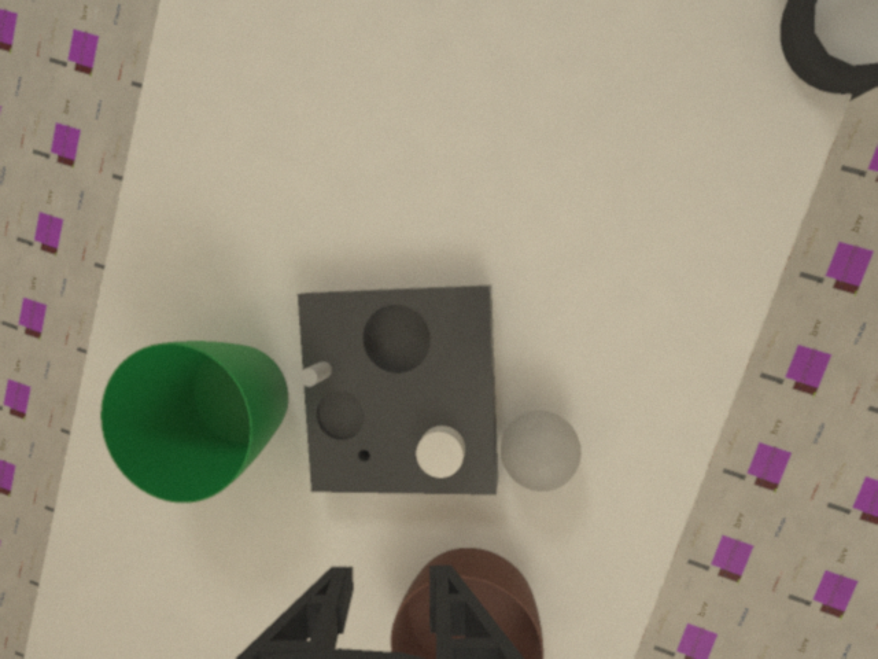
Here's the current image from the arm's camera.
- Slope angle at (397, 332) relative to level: 0°
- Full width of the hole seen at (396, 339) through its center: 5.1 centimetres
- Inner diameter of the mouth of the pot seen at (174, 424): 10.9 centimetres
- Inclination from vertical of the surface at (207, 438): 13°
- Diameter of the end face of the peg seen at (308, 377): 1.3 centimetres
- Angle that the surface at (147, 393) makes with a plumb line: 8°
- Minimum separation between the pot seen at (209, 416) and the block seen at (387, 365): 1.9 centimetres
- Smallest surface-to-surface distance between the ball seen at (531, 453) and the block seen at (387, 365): 0.4 centimetres
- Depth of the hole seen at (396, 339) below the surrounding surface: 2.1 centimetres
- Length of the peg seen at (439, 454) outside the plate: 1.6 centimetres
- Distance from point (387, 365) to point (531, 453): 12.9 centimetres
